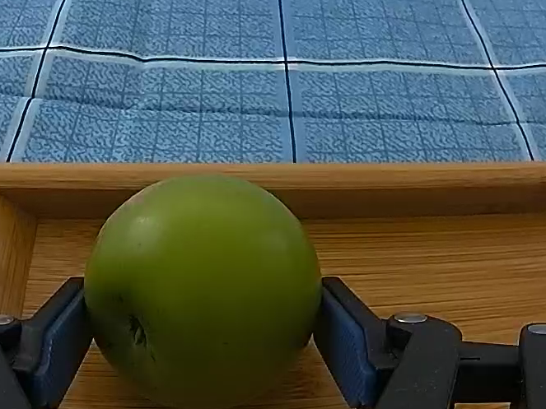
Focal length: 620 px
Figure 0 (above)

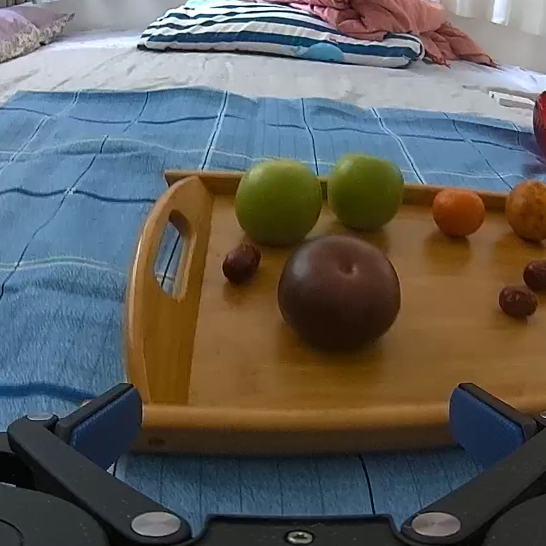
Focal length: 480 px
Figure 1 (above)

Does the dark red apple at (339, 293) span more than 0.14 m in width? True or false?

false

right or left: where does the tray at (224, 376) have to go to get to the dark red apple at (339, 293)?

right

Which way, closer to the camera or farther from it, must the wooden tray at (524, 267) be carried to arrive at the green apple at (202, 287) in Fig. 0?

closer

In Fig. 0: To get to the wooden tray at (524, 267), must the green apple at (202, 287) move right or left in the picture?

right

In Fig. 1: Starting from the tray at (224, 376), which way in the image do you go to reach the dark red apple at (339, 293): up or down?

up

